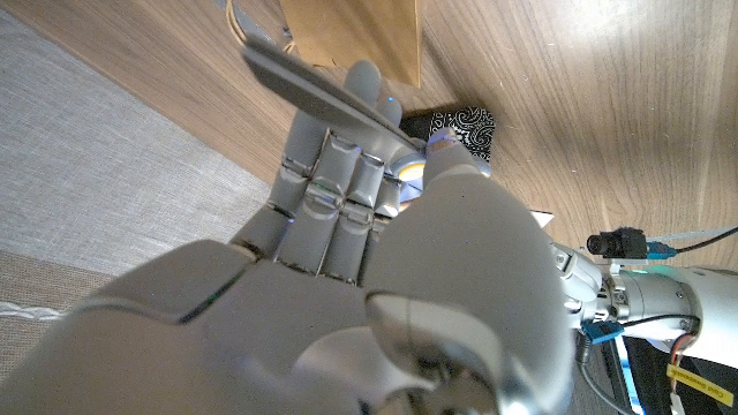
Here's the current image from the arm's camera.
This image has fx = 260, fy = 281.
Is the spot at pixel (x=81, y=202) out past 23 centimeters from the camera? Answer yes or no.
Yes.

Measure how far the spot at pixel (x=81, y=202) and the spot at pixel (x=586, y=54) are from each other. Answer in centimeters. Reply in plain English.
Straight-line distance, the spot at pixel (x=81, y=202) to the spot at pixel (x=586, y=54): 62.6 centimeters.

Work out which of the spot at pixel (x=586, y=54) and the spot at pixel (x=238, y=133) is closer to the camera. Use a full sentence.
Between the spot at pixel (x=238, y=133) and the spot at pixel (x=586, y=54), the nearer to the camera turns out to be the spot at pixel (x=586, y=54).

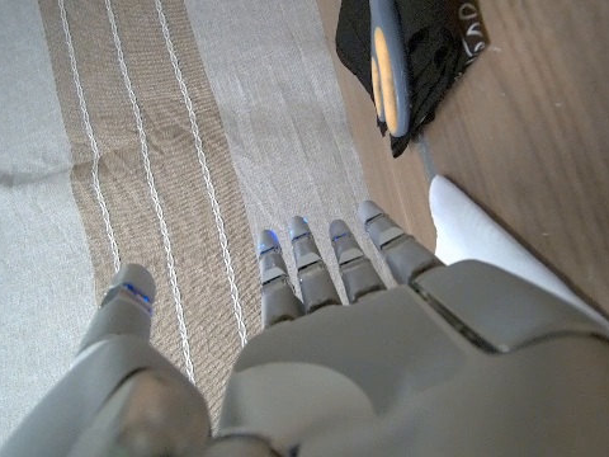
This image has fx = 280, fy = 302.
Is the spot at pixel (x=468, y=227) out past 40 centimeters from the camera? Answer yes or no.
No.

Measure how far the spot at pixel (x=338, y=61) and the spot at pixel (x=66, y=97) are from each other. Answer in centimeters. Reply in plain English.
Straight-line distance, the spot at pixel (x=338, y=61) to the spot at pixel (x=66, y=97): 55.7 centimeters.

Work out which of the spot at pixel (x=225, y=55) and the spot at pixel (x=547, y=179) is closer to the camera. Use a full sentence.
Between the spot at pixel (x=547, y=179) and the spot at pixel (x=225, y=55), the nearer to the camera turns out to be the spot at pixel (x=547, y=179).

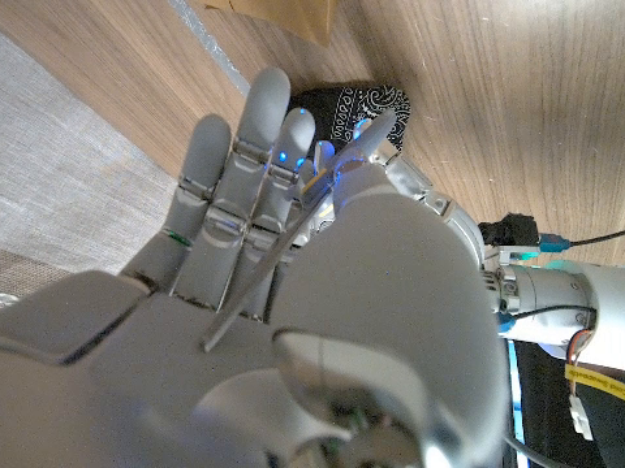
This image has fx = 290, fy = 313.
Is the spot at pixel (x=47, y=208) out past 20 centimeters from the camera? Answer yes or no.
Yes.

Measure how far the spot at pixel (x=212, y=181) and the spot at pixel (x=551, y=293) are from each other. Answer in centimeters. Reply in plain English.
Straight-line distance, the spot at pixel (x=212, y=181) to the spot at pixel (x=551, y=293): 26.2 centimeters.

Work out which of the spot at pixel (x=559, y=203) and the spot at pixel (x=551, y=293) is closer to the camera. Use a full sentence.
Between the spot at pixel (x=551, y=293) and the spot at pixel (x=559, y=203), the nearer to the camera turns out to be the spot at pixel (x=551, y=293).

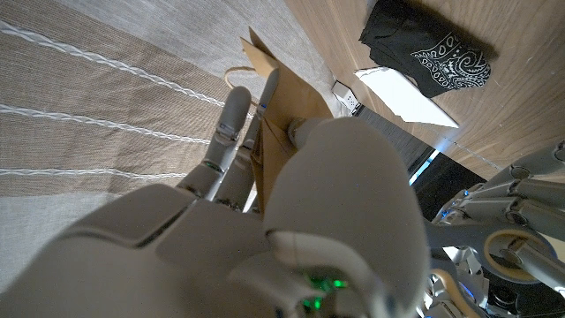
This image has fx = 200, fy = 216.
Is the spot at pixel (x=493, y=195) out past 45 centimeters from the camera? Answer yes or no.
No.

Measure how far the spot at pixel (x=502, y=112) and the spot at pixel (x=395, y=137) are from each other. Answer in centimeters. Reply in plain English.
Straight-line distance, the spot at pixel (x=502, y=112) to the spot at pixel (x=395, y=137): 168.0 centimeters.

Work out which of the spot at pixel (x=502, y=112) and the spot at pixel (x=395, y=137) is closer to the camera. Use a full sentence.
Between the spot at pixel (x=395, y=137) and the spot at pixel (x=502, y=112), the nearer to the camera turns out to be the spot at pixel (x=502, y=112).

